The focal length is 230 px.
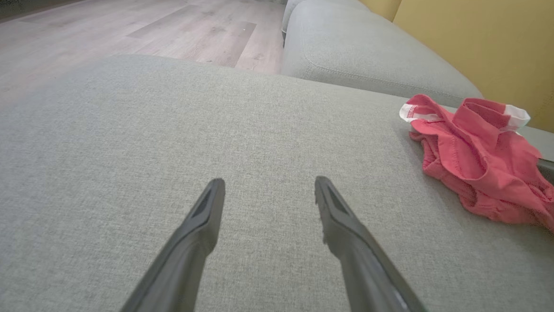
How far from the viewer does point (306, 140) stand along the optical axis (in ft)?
0.84

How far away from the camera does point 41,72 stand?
0.99 m

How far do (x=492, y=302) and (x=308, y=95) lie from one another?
0.961 feet

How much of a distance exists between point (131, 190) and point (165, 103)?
133 mm

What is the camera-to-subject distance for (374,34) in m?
0.86

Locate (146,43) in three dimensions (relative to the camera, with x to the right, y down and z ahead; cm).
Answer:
(-80.5, -69.3, 140.1)

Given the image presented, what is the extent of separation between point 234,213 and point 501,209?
0.23 meters

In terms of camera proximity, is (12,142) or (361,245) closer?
(361,245)

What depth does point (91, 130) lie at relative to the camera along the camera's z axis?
223 mm

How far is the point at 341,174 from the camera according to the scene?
0.744 ft

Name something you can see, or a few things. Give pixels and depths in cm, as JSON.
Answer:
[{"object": "yellow backrest", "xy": [488, 30], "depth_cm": 75.0}, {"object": "pale wood-plank floor", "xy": [107, 20], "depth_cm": 163.5}]

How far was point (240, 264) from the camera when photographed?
0.15m

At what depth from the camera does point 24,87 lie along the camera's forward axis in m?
0.88

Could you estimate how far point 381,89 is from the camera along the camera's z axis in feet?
2.01

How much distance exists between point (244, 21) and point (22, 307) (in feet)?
8.17

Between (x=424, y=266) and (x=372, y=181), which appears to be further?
(x=372, y=181)

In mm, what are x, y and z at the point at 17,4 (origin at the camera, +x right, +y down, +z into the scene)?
(-2031, -1191, 1633)

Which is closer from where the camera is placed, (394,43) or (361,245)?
(361,245)
